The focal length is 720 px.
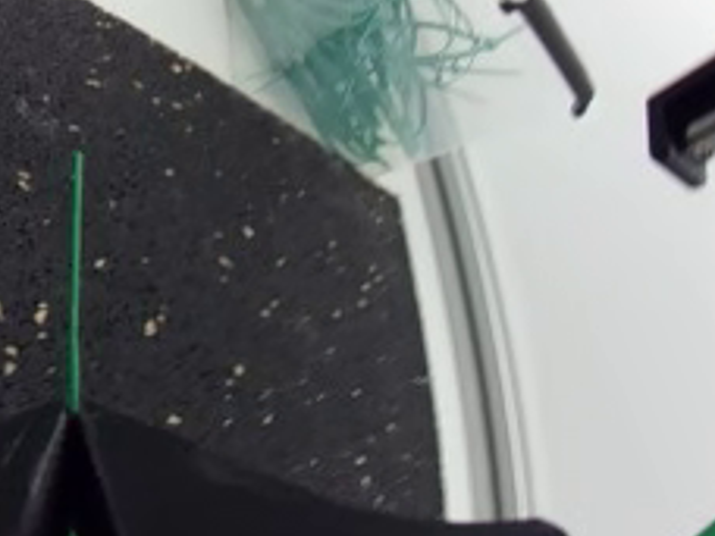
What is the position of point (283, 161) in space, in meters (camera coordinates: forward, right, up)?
(0.396, -0.041, 0.059)

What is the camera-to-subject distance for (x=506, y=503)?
49.8cm

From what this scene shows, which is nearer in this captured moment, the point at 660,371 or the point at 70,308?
the point at 70,308

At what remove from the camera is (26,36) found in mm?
255

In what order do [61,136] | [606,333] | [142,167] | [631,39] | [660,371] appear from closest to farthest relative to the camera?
[61,136] < [142,167] < [660,371] < [606,333] < [631,39]

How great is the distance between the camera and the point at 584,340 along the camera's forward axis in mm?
547

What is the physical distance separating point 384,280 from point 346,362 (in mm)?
87

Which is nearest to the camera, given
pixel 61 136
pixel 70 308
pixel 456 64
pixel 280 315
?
pixel 70 308

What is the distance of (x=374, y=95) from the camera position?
44.3 cm

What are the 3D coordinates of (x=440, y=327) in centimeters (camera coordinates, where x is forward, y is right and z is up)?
(54.8, 6.6, -4.5)

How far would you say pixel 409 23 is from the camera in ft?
1.287

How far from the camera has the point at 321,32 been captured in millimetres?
376

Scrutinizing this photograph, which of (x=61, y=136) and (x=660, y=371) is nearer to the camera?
(x=61, y=136)

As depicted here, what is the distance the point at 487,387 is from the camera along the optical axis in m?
0.541

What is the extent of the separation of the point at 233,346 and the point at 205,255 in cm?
4.1

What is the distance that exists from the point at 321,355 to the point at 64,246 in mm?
159

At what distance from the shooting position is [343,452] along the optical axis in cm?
35.0

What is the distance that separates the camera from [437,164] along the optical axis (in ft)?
2.024

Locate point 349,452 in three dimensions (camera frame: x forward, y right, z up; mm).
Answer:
(354, 0, -92)

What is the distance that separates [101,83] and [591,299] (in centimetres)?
41.5

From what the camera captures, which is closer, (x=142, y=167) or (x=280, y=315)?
(x=142, y=167)

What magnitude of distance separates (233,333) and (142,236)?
2.36 inches

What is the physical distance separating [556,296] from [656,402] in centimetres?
12.3
